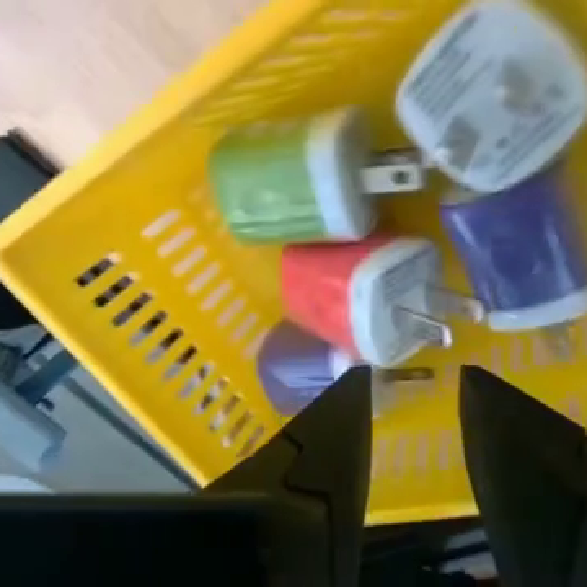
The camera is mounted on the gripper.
> What's the horizontal offset of the yellow tray seen at (134, 349) from the tool tip in this view (centimetres)? Format: JSON Count right as positive.
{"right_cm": -7.5}
> How far ahead of your fingertips is the yellow tray seen at (134, 349), counting only the way the gripper faces (centimetres)? Format: JSON
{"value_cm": 3.9}
